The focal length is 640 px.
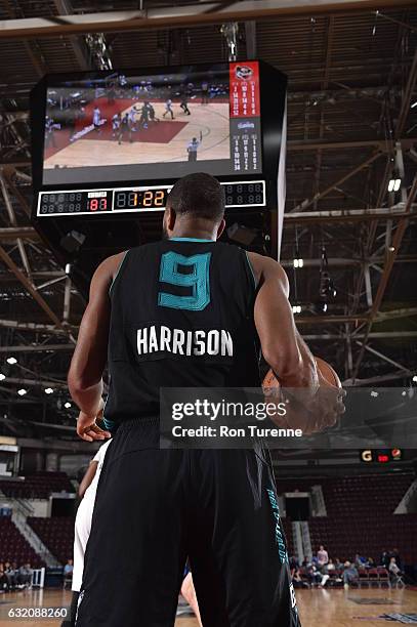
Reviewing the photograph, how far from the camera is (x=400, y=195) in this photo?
8.64 metres

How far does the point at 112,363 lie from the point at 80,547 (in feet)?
7.05

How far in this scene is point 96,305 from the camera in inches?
64.7

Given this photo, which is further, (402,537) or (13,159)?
(402,537)

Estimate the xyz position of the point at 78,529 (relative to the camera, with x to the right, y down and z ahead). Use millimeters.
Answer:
(-683, 1132, 3367)

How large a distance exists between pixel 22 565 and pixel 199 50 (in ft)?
59.6

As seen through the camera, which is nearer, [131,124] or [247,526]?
[247,526]

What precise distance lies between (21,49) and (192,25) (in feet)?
9.71

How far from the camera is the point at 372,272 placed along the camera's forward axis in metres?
12.4

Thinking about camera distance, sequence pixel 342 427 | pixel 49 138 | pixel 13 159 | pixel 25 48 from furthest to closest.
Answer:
pixel 13 159
pixel 25 48
pixel 49 138
pixel 342 427

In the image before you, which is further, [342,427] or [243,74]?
[243,74]

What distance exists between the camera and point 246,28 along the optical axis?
5.61 metres

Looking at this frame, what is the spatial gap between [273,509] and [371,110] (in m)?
7.13

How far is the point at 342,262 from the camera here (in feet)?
33.9

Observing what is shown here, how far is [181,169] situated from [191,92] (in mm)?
613

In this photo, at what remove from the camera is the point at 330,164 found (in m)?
8.88

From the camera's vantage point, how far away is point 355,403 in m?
1.83

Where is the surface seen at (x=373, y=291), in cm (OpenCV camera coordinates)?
(337, -45, 1310)

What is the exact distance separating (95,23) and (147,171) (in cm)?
123

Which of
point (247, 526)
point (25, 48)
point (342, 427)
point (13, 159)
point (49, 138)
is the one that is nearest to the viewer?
point (247, 526)

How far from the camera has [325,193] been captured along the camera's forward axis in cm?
815

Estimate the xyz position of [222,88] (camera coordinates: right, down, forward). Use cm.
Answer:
(9, -146, 417)

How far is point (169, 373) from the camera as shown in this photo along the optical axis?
1.49 m
